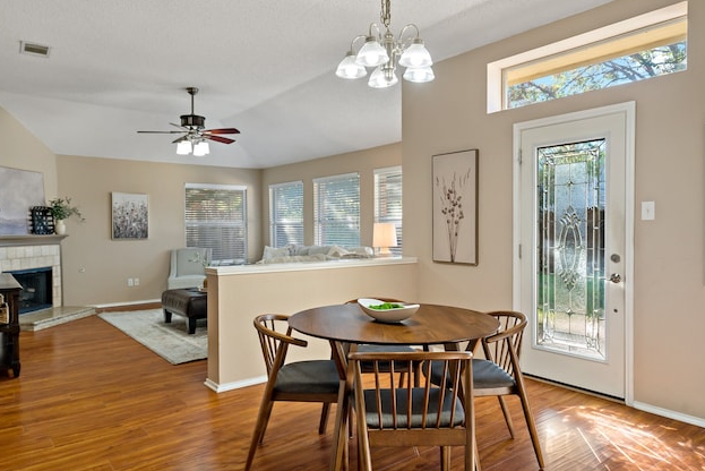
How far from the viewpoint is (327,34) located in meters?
4.02

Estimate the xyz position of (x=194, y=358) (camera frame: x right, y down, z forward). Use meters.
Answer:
(-1.48, 1.14, 4.51)

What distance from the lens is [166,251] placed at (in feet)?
26.8

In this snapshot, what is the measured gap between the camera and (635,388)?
3205 millimetres

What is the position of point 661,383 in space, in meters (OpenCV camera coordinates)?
(1.95, 0.93, 3.09)

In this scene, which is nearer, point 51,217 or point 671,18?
point 671,18

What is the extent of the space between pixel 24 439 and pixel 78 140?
5.35 metres

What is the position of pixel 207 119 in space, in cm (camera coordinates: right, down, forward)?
(-218, -174, 727)

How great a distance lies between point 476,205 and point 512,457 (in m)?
2.11

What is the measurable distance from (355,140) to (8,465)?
5390 mm

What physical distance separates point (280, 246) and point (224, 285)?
560 cm

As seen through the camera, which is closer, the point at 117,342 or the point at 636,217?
the point at 636,217

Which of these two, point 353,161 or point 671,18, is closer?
point 671,18

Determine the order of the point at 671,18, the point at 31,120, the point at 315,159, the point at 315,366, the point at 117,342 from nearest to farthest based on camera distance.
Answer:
the point at 315,366 < the point at 671,18 < the point at 117,342 < the point at 31,120 < the point at 315,159

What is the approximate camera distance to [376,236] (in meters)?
6.15

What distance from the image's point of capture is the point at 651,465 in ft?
8.05

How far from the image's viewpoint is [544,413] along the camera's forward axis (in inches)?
123

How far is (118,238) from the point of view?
767 cm

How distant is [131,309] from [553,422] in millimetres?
6311

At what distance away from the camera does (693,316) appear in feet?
9.69

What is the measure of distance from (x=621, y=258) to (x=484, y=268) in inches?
42.8

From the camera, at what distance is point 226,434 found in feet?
9.43

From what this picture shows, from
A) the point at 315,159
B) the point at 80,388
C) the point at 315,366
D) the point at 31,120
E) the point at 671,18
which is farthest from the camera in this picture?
the point at 315,159
